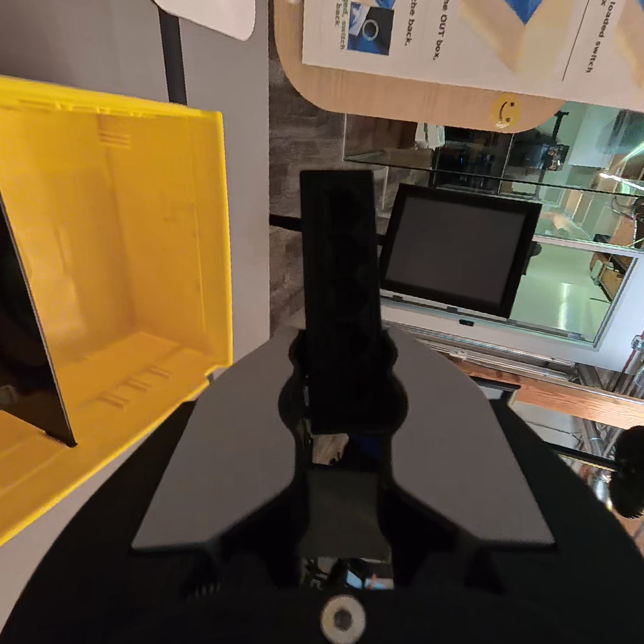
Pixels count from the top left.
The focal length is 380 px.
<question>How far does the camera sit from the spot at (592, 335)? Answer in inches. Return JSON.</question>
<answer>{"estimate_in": 146.3}</answer>
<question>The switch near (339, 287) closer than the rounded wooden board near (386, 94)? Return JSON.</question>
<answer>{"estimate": true}</answer>
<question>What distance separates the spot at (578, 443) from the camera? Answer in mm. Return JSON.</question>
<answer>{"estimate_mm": 4528}</answer>
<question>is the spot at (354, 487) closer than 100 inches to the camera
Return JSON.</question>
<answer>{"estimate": true}</answer>
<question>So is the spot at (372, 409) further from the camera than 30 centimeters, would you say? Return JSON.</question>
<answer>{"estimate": false}</answer>
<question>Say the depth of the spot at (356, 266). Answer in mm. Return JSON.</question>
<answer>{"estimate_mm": 124}</answer>
